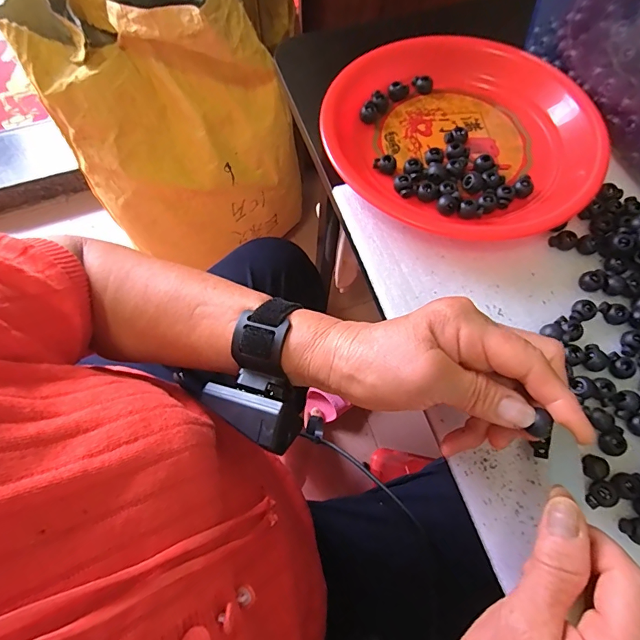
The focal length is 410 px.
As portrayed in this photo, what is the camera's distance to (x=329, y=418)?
0.98m

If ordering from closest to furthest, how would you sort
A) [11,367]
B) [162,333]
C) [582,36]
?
[11,367], [162,333], [582,36]

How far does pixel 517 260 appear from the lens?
1.053 feet

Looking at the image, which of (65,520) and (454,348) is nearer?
(65,520)

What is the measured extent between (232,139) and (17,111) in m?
1.00

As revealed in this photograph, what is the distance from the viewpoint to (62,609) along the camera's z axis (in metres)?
0.15

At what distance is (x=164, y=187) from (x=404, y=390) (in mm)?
761

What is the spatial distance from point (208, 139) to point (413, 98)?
1.707ft

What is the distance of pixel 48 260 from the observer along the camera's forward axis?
0.844 feet

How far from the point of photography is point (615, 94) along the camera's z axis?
339 mm

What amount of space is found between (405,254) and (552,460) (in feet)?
0.58

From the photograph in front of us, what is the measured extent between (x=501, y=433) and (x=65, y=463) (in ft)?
0.75

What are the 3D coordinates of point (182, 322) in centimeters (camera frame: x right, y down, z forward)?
(-9.4, 0.2, 28.2)

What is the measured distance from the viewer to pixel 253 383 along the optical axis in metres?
0.28

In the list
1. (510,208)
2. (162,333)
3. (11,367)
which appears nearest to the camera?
(11,367)

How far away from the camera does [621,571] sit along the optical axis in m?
0.19

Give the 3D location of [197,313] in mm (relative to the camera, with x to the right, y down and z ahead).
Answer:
(-83, -4, 280)

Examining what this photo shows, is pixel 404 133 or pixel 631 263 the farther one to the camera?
pixel 404 133

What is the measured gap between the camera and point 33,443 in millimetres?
176

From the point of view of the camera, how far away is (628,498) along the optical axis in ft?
0.84

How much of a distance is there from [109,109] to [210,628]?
0.81 m

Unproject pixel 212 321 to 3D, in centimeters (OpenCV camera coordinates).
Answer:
(-7.3, 0.1, 27.8)

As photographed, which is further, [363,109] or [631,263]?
[363,109]
